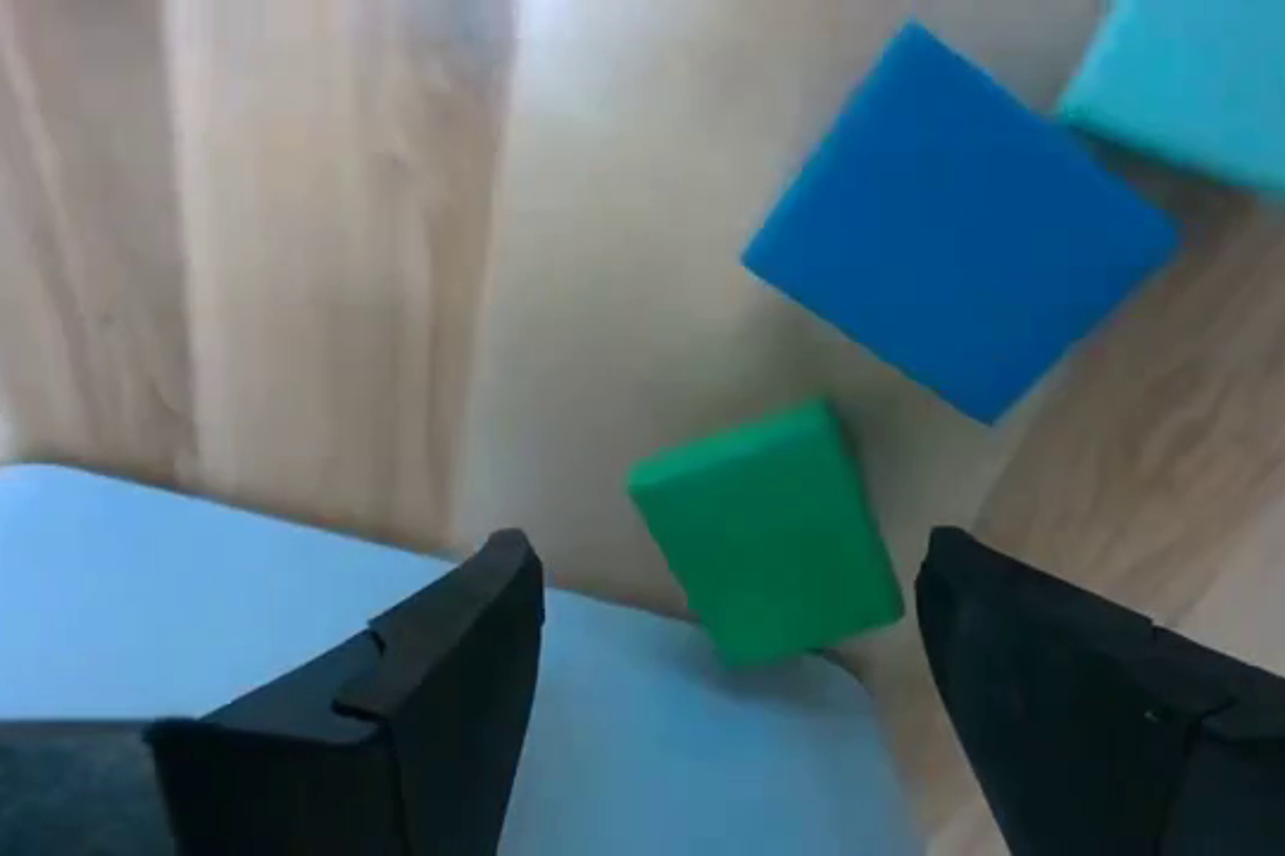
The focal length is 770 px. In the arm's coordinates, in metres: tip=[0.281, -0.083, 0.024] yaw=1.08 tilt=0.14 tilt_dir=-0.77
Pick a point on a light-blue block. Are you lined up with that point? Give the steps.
Light-blue block: pixel (1250, 86)
Spot straight below the gripper: (726, 547)
Offset right in the image ≈ 0.053 m
Offset up in the image ≈ 0.062 m
Image right, in the arm's axes = (cos(yaw), sin(yaw)) = (cos(1.08), sin(1.08)) = (0.471, 0.882)
Image up, in the arm's axes = (-sin(yaw), cos(yaw)) = (-0.882, 0.471)
Move = offset right × image right + offset up × image up = 0.053 × (0.471, 0.882) + 0.062 × (-0.882, 0.471) = (-0.030, 0.076) m
New position = tip + move = (0.281, -0.083) + (-0.030, 0.076) = (0.251, -0.007) m
Distance to move = √((-0.030)² + 0.076²) = 0.082 m
Lined up (within 0.02 m)? 0.082 ≥ 0.02, so no
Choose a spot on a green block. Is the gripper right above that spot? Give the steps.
Green block: pixel (748, 498)
Spot straight below the gripper: (726, 547)
Offset right in the image ≈ 0.002 m
Offset up in the image ≈ 0.008 m
Image right, in the arm's axes = (cos(yaw), sin(yaw)) = (cos(1.08), sin(1.08)) = (0.471, 0.882)
Image up, in the arm's axes = (-sin(yaw), cos(yaw)) = (-0.882, 0.471)
Move = offset right × image right + offset up × image up = 0.002 × (0.471, 0.882) + 0.008 × (-0.882, 0.471) = (-0.006, 0.006) m
New position = tip + move = (0.281, -0.083) + (-0.006, 0.006) = (0.275, -0.077) m
Distance to move = √((-0.006)² + 0.006²) = 0.008 m
Lined up (within 0.02 m)? 0.008 < 0.02, so yes
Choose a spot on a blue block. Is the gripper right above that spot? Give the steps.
Blue block: pixel (953, 236)
Spot straight below the gripper: (726, 547)
Offset right in the image ≈ 0.024 m
Offset up in the image ≈ 0.047 m
Image right, in the arm's axes = (cos(yaw), sin(yaw)) = (cos(1.08), sin(1.08)) = (0.471, 0.882)
Image up, in the arm's axes = (-sin(yaw), cos(yaw)) = (-0.882, 0.471)
Move = offset right × image right + offset up × image up = 0.024 × (0.471, 0.882) + 0.047 × (-0.882, 0.471) = (-0.030, 0.043) m
New position = tip + move = (0.281, -0.083) + (-0.030, 0.043) = (0.251, -0.040) m
Distance to move = √((-0.030)² + 0.043²) = 0.052 m
Lined up (within 0.02 m)? 0.052 ≥ 0.02, so no
